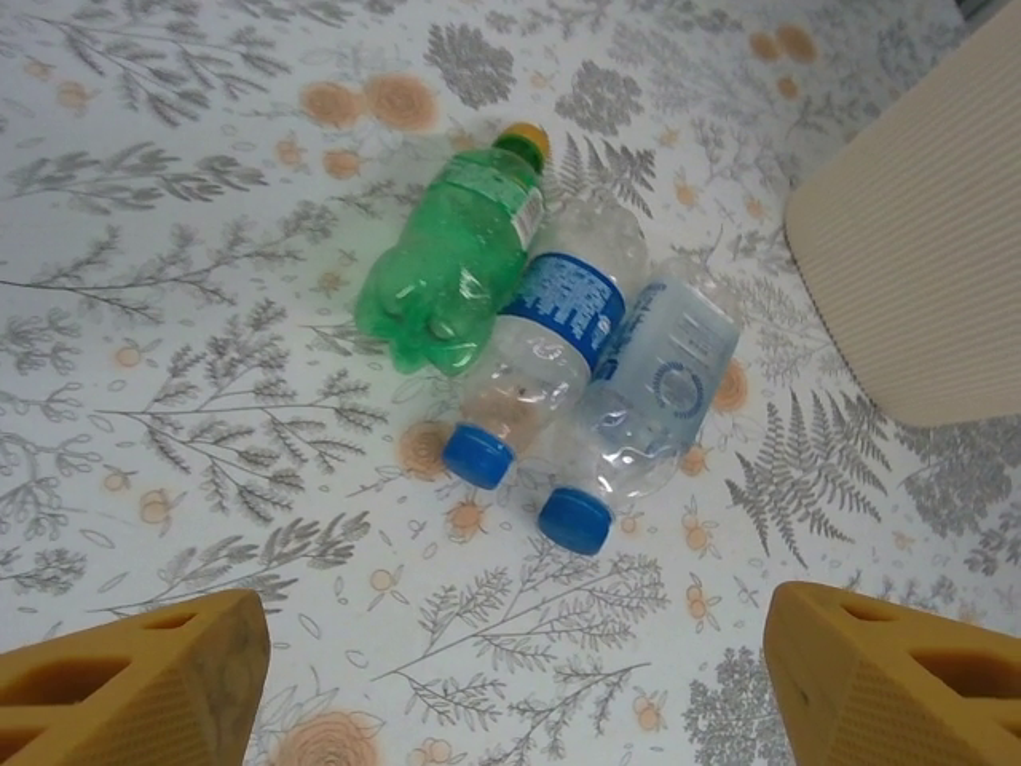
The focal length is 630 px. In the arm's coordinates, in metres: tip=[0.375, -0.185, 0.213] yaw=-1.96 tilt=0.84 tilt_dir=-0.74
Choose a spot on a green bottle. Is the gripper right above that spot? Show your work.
Green bottle: pixel (455, 256)
Going straight down, the gripper lands at: (355, 606)
Offset right in the image ≈ 0.025 m
Offset up in the image ≈ 0.142 m
Image right, in the arm's axes = (cos(yaw), sin(yaw)) = (cos(-1.96), sin(-1.96)) = (-0.379, -0.925)
Image up, in the arm's axes = (-sin(yaw), cos(yaw)) = (0.925, -0.379)
Move = offset right × image right + offset up × image up = 0.025 × (-0.379, -0.925) + 0.142 × (0.925, -0.379) = (0.122, -0.077) m
Target = tip + move = (0.375, -0.185) + (0.122, -0.077) = (0.497, -0.262) m
Length of the move = √(0.122² + (-0.077)²) = 0.144 m
Lined up (within 0.02 m)? 0.144 ≥ 0.02, so no
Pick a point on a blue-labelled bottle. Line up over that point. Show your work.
Blue-labelled bottle: pixel (543, 358)
Going straight down, the gripper lands at: (355, 606)
Offset right in the image ≈ 0.070 m
Offset up in the image ≈ 0.106 m
Image right, in the arm's axes = (cos(yaw), sin(yaw)) = (cos(-1.96), sin(-1.96)) = (-0.379, -0.925)
Image up, in the arm's axes = (-sin(yaw), cos(yaw)) = (0.925, -0.379)
Move = offset right × image right + offset up × image up = 0.070 × (-0.379, -0.925) + 0.106 × (0.925, -0.379) = (0.072, -0.105) m
Target = tip + move = (0.375, -0.185) + (0.072, -0.105) = (0.447, -0.290) m
Length of the move = √(0.072² + (-0.105)²) = 0.127 m
Lined up to begin with (within 0.02 m)? 0.127 ≥ 0.02, so no
